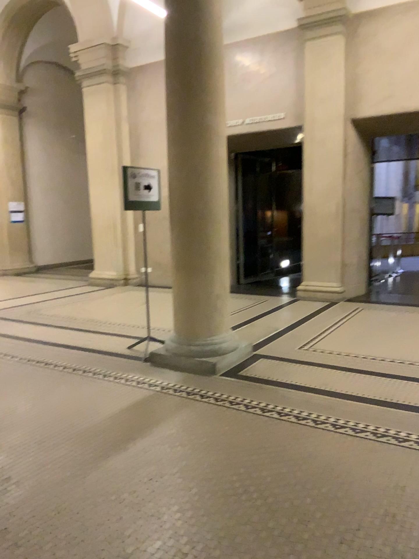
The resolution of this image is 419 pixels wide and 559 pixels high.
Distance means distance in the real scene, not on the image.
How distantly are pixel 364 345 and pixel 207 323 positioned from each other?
158 cm

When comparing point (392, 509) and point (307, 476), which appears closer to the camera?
point (392, 509)

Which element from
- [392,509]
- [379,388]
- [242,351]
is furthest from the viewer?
[242,351]

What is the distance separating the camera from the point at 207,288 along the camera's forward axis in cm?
409

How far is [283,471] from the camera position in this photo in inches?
94.0

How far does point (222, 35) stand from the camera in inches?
154

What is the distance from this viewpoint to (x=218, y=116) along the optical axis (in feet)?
12.9

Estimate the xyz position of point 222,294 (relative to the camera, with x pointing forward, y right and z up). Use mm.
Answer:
(4121, 124, -190)

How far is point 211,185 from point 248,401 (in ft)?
5.94

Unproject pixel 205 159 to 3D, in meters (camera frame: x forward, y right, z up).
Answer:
(3.93, -0.03, 0.96)

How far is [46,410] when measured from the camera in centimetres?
321

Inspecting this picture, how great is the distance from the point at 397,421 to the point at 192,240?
2.11 m

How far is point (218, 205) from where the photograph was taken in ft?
13.2

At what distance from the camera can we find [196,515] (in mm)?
2072

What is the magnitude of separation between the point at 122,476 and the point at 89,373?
66.1 inches

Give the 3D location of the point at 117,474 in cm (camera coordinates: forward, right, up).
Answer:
(241, -47, -104)

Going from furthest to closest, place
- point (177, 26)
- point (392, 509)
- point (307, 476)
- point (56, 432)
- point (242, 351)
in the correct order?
point (242, 351)
point (177, 26)
point (56, 432)
point (307, 476)
point (392, 509)

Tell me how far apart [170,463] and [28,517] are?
73 cm

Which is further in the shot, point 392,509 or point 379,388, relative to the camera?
point 379,388

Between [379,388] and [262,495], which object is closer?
[262,495]

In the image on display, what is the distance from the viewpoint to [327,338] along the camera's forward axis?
475 cm

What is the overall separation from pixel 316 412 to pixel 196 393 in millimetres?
900

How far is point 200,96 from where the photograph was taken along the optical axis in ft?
12.7
